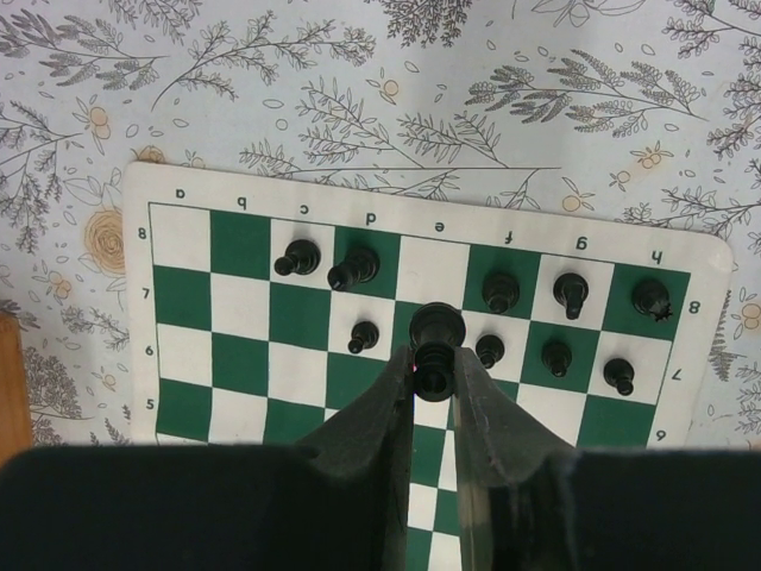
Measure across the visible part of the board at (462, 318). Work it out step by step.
Actual size ≈ 33.4 cm
Opposite edges: (129, 302), (713, 331)
Apparent size = √((713 − 129)² + (331 − 302)²) = 585 px
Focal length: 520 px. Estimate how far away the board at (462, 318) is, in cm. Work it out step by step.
Depth = focal length × actual size / apparent size = 520 × 33.4 / 585 = 29.7 cm
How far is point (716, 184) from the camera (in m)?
0.245
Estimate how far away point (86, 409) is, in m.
0.341
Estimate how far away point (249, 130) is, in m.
0.274
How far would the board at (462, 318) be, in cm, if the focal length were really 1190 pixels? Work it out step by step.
Depth = focal length × actual size / apparent size = 1190 × 33.4 / 585 = 67.9 cm
